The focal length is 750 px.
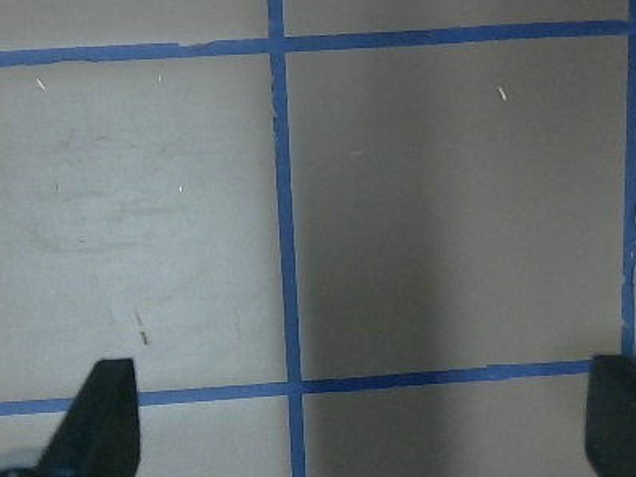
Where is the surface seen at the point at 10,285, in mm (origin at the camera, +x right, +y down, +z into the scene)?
(-207, 31, 505)

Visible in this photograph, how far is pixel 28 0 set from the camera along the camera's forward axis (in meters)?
0.465

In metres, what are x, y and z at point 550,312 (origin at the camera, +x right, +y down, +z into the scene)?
(0.163, 0.052, 0.536)

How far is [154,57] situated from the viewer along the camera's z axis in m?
0.479

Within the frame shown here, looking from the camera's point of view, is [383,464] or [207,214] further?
[383,464]

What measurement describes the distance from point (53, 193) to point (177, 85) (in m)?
0.109

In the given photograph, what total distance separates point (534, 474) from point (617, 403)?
46.7cm

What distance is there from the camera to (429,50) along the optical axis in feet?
1.608

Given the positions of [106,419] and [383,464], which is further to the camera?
[383,464]

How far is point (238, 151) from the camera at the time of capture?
1.627 ft

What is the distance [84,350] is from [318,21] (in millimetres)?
274

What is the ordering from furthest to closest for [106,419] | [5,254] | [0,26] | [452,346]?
[452,346], [5,254], [0,26], [106,419]

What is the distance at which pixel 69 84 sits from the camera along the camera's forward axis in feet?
1.570

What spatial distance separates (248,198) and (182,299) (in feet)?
0.273

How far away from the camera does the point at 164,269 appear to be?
51.0 centimetres

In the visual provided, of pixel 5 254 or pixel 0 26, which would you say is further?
pixel 5 254

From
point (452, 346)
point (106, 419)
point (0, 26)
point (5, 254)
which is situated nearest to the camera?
point (106, 419)

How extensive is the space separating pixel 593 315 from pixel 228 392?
0.863 feet

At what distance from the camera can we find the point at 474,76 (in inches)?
19.51

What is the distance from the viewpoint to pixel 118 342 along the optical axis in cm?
51.9

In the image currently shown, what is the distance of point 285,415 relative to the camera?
540mm

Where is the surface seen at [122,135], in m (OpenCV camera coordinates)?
(-0.128, -0.068, 0.488)

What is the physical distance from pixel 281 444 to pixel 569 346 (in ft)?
0.709
